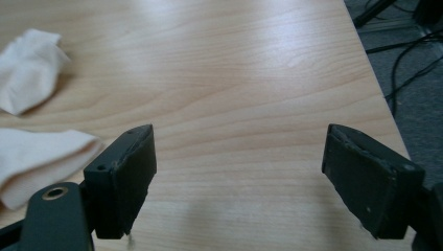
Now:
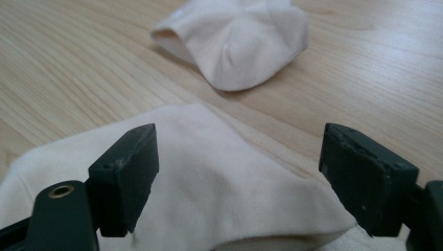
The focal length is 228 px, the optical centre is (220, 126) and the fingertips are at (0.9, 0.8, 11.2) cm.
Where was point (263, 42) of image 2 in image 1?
[40, 71]
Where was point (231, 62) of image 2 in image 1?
[15, 92]
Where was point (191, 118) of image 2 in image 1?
out of view
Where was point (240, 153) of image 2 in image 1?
[35, 143]
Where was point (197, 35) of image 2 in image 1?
out of view
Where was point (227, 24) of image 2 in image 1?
[12, 72]
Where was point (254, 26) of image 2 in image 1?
[29, 64]
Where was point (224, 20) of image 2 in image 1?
[9, 71]
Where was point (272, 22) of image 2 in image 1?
[40, 57]
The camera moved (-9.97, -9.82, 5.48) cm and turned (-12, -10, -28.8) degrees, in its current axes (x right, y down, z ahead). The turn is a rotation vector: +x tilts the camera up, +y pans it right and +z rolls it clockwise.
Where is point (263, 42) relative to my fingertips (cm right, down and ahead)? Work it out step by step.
In image 1: (40, 71)
Lens distortion: small
Corrected for the turn = (40, 71) rotated by (12, 10, 28.8) degrees = (139, -46)
Disparity in x = 139 - 263 = -124 px
Pixels from centre = 139 - 220 = -81 px
Depth = (focal length · move right - pixels from centre · move ahead) / disparity = (228 · (-9.97) - (-81) · 5.48) / (-124) = (-2273.16 - (-443.88)) / (-124) = -1829.28 / (-124) = 14.8 cm
Right of the camera = (x - centre x) · depth / focal length = (263 - 220) · 14.8 / 228 = 2.8 cm
Down from the camera = (y - centre y) · depth / focal length = (42 - 126) · 14.8 / 228 = -5.5 cm
Offset = (right, down, depth) - fingertips = (2.8, -5.5, 14.8) - (0.9, 0.8, 11.2) = (1.9, -6.3, 3.6) cm
Is that point where the fingertips would close? no
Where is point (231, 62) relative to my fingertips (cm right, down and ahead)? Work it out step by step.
In image 1: (15, 92)
Lens distortion: small
Corrected for the turn = (15, 92) rotated by (12, 10, 28.8) degrees = (111, -35)
Disparity in x = 111 - 231 = -120 px
Pixels from centre = 111 - 220 = -109 px
Depth = (focal length · move right - pixels from centre · move ahead) / disparity = (228 · (-9.97) - (-109) · 5.48) / (-120) = (-2273.16 - (-597.32)) / (-120) = -1675.84 / (-120) = 14.0 cm
Right of the camera = (x - centre x) · depth / focal length = (231 - 220) · 14.0 / 228 = 0.7 cm
Down from the camera = (y - centre y) · depth / focal length = (62 - 126) · 14.0 / 228 = -3.9 cm
Offset = (right, down, depth) - fingertips = (0.7, -3.9, 14.0) - (0.9, 0.8, 11.2) = (-0.2, -4.7, 2.8) cm
Is that point where the fingertips would close? no
